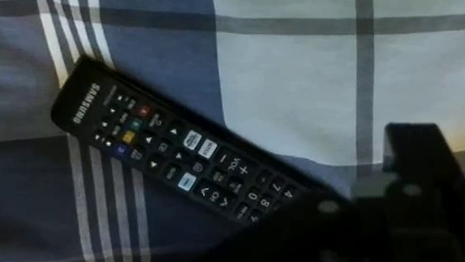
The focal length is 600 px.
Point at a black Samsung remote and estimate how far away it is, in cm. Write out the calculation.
Position in the image: (144, 129)
Endpoints: (169, 187), (205, 120)
Span in pixels = sqrt((205 - 169)^2 + (187 - 120)^2) = 76 px
Real span ≈ 4.4 cm
Distance = focal length * real span / span in pixels = 600 * 4.4 / 76 = 34.7 cm
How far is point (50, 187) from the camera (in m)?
0.341
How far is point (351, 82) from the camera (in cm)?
32.8
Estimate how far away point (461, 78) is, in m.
0.339
